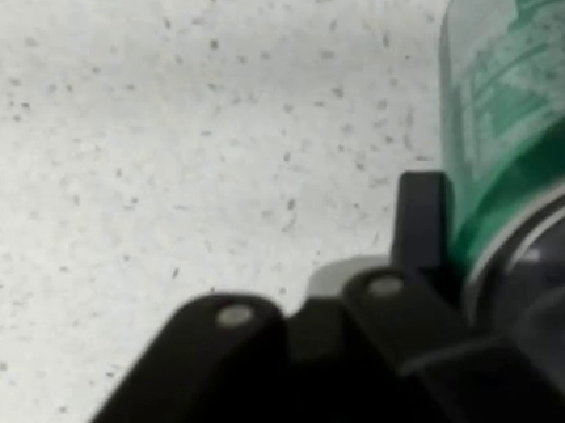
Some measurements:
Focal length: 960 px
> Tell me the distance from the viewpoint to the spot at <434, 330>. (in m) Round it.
0.11 m
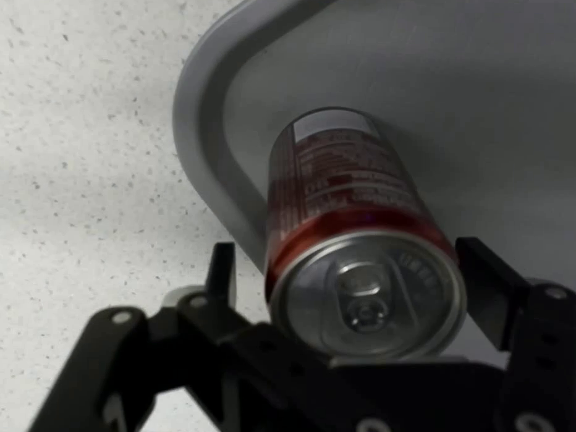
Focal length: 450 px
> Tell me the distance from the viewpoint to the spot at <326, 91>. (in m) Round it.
0.20 m
